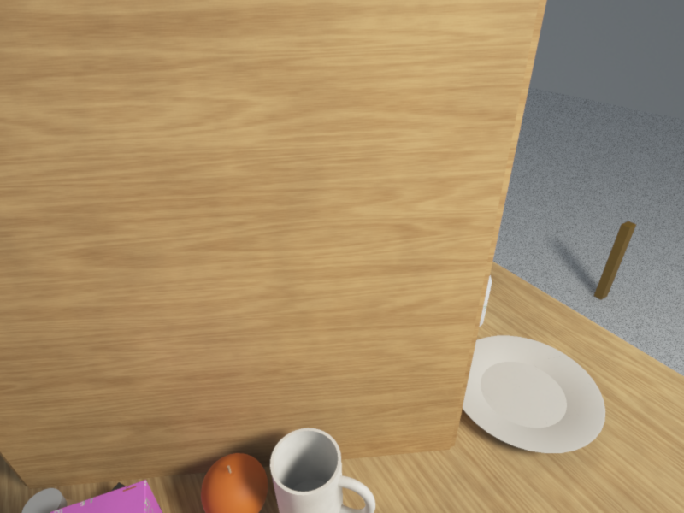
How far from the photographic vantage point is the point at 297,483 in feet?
1.613

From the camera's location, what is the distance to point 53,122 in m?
0.281

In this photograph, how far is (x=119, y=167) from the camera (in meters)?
0.301

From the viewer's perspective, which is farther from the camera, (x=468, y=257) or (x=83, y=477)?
(x=83, y=477)

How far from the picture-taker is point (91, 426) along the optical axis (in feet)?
1.472

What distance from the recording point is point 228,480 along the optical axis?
0.438 meters

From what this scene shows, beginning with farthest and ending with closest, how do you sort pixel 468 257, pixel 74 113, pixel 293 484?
pixel 293 484 > pixel 468 257 > pixel 74 113

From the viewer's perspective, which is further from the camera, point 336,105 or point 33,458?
point 33,458

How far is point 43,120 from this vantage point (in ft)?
0.918

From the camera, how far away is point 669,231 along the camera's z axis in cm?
225.4

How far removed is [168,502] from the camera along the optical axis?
48.3cm

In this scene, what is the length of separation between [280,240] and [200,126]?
104mm

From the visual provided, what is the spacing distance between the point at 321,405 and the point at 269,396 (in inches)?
2.25

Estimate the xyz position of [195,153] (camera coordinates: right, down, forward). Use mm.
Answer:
(-103, -72, 300)

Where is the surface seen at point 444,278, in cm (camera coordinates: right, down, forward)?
(9.1, 1.9, 38.0)

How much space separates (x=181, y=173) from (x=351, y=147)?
12.4 cm

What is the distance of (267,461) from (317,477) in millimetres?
64
